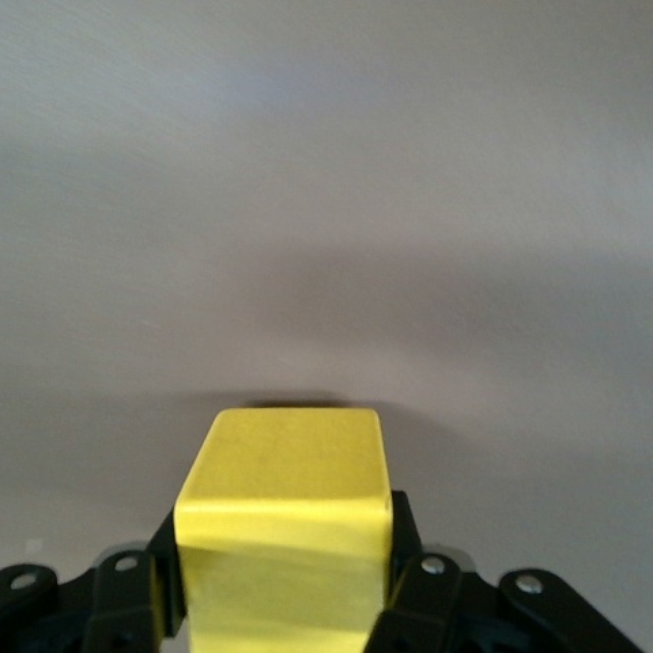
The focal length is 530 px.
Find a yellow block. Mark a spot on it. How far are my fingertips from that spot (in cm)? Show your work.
Where the fingertips would meet: at (298, 520), depth ≈ 16.4 cm
Yellow block: at (285, 509), depth ≈ 12.2 cm
Ahead = object depth − fingertip depth = 12.2 − 16.4 = -4.2 cm
Right of the fingertips ≈ 0.0 cm
Down from the fingertips ≈ -1.8 cm
Straight-line distance = √(ahead² + right² + down²) = √((-4.2)² + 0.0² + (-1.8)²) = 4.6 cm
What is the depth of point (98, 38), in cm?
14.9
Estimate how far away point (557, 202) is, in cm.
16.1
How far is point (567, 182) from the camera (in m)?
0.159
